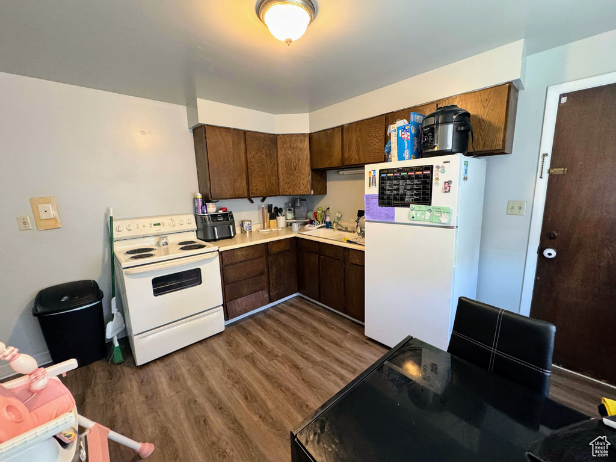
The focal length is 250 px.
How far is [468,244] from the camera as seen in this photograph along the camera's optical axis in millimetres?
1907

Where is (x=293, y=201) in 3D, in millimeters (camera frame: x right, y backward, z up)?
(-204, -3598, 420)

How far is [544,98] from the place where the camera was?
1.80m

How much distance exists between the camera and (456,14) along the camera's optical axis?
1.37 metres

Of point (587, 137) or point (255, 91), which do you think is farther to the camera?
point (255, 91)

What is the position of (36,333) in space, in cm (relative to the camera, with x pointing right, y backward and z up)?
(-228, -209, -86)

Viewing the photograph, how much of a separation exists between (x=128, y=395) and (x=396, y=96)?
3189 mm

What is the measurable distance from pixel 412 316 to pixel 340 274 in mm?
822

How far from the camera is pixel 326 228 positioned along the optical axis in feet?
10.7

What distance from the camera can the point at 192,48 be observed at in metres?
1.61

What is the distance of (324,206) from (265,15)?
233 cm

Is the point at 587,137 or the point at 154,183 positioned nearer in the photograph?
the point at 587,137

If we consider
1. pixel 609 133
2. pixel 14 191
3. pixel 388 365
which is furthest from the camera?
pixel 14 191

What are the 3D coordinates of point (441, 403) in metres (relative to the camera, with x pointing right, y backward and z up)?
(0.45, -0.83, -0.58)

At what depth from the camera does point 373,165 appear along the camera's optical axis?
1997 mm

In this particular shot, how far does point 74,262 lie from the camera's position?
2.21m

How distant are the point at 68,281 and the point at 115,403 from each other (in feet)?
3.91

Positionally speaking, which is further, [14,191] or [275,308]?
[275,308]

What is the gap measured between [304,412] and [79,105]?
9.84 feet

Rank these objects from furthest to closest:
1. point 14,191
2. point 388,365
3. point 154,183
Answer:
point 154,183 > point 14,191 > point 388,365

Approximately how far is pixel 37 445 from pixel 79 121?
8.01 ft

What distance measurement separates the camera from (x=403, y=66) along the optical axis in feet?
6.34

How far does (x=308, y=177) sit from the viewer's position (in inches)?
124
